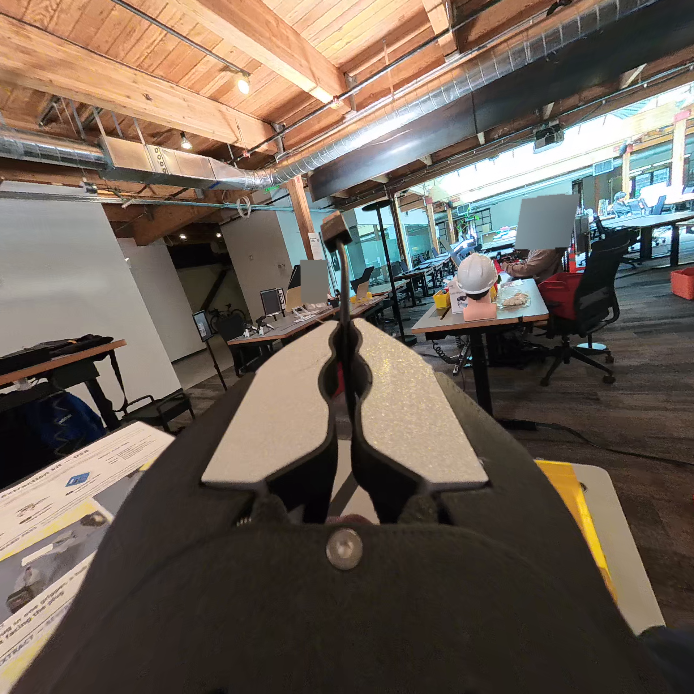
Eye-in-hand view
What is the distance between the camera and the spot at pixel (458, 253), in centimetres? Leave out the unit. 313.9
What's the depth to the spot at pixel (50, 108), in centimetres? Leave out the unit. 279.9
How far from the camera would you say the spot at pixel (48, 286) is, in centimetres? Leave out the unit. 344.8
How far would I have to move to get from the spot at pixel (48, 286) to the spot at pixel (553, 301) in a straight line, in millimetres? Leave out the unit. 5238
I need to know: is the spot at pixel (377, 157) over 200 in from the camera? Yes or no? no
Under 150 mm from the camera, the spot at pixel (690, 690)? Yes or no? no
